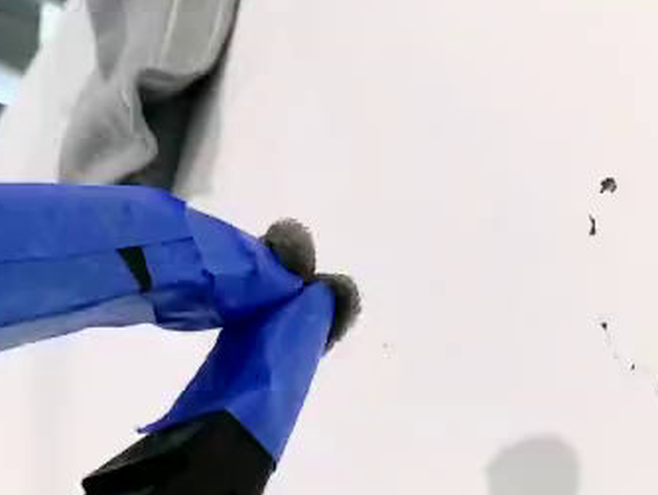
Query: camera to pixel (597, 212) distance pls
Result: 176mm.
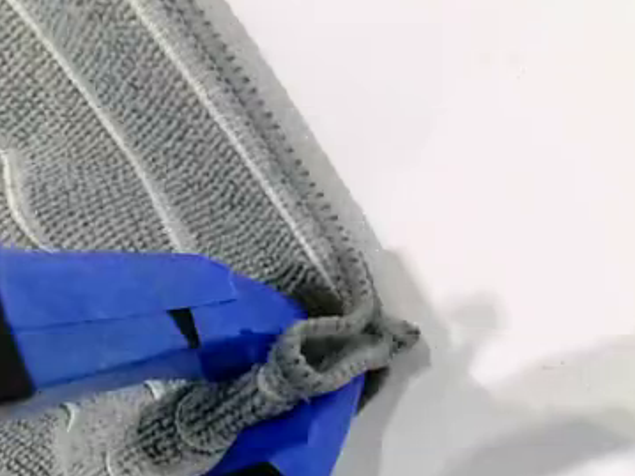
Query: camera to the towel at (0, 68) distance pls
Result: 162mm.
